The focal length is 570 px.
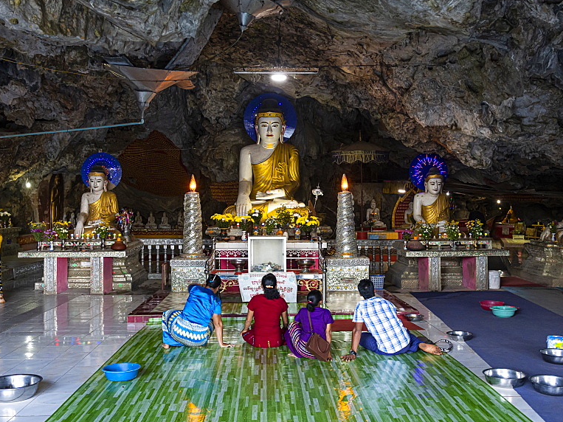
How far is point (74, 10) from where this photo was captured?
26.2 feet

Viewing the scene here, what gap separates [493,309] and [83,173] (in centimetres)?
944

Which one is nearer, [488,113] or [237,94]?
[488,113]

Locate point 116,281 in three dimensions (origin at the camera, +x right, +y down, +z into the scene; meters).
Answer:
(-3.24, 1.39, 11.27)

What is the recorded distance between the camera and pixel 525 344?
6995 mm

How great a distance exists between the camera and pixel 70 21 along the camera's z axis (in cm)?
797

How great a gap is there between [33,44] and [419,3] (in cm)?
624

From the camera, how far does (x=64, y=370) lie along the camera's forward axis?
19.4 feet

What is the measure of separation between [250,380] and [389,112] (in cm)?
918

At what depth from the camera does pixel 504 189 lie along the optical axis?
18.5m

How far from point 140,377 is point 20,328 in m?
3.12

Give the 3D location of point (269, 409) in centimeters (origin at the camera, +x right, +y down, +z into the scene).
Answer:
(-10, 167, 487)

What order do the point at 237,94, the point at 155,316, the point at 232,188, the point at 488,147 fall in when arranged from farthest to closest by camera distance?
the point at 232,188, the point at 237,94, the point at 488,147, the point at 155,316

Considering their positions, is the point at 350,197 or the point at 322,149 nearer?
the point at 350,197

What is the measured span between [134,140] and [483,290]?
11509 mm

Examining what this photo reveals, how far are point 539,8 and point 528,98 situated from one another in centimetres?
279

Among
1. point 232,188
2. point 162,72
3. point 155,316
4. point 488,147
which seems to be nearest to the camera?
point 155,316

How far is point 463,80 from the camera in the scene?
34.6 ft

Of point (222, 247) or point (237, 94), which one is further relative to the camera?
point (237, 94)

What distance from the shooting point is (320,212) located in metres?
19.8

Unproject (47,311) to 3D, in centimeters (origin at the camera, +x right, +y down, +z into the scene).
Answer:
(-372, 160, 911)

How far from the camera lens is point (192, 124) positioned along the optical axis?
17376 millimetres

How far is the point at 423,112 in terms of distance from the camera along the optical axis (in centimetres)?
1171
